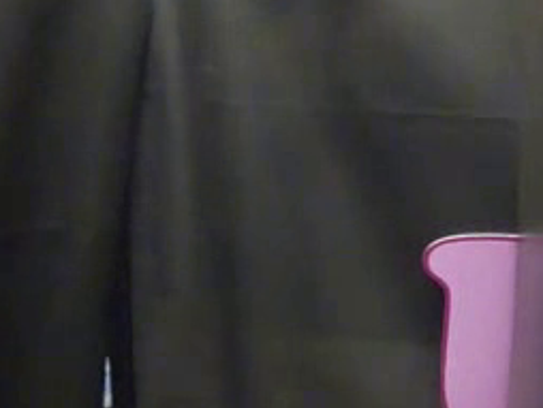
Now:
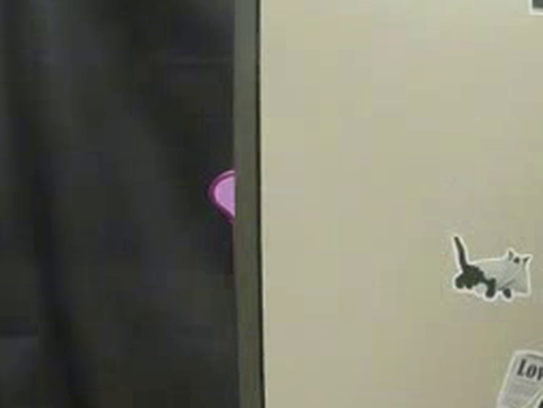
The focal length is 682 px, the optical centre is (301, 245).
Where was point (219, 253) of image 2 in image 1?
[427, 323]
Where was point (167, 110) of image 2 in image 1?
[375, 162]
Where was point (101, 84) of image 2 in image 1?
[298, 129]
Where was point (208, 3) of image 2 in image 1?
[426, 44]
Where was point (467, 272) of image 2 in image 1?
out of view
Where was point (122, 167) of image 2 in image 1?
[321, 225]
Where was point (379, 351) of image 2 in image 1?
out of view
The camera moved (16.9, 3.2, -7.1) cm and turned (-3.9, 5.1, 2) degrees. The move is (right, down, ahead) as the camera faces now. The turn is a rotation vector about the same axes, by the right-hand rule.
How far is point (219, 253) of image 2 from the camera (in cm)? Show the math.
In image 1: (427, 323)
Lens distortion: too large to triangulate
Estimated depth ≈ 80.4 cm
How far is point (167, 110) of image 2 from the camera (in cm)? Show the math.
In image 1: (375, 162)
Lens distortion: too large to triangulate
Estimated depth ≈ 78.8 cm
